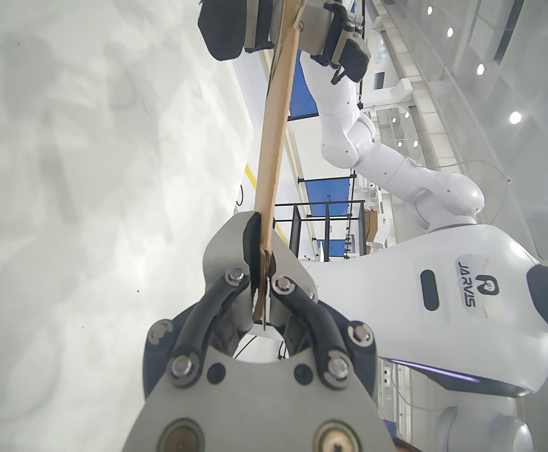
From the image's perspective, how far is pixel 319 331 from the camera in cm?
6.8

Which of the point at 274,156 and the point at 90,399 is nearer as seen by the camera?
the point at 274,156

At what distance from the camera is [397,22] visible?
178.51 inches

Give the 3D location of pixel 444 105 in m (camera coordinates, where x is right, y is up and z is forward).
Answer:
(3.845, 2.607, 4.011)

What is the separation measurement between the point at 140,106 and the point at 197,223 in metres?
0.196

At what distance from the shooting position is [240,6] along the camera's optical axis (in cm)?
15.5

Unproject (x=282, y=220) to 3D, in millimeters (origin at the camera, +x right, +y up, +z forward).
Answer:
(290, 129, 2845)

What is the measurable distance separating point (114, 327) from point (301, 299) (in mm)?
243

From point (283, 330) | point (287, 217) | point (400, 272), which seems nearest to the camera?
point (283, 330)

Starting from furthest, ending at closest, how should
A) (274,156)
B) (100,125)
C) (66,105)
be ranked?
(100,125) > (66,105) > (274,156)

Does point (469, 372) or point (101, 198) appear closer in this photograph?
point (101, 198)

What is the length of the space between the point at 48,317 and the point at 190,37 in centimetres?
45.6

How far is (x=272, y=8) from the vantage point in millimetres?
166

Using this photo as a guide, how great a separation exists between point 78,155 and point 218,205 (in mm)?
277

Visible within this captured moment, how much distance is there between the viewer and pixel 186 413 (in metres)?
0.049

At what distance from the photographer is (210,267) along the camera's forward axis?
99mm

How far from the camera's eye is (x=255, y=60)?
2.246 m

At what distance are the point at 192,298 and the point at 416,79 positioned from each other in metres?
6.586

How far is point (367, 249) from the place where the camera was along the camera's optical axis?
1847mm

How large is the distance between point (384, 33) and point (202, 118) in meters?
7.157

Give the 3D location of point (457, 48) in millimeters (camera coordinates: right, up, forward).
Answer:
(3724, 3452, 3410)

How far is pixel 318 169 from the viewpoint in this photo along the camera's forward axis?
3.742 meters

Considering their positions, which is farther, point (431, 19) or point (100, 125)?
point (431, 19)
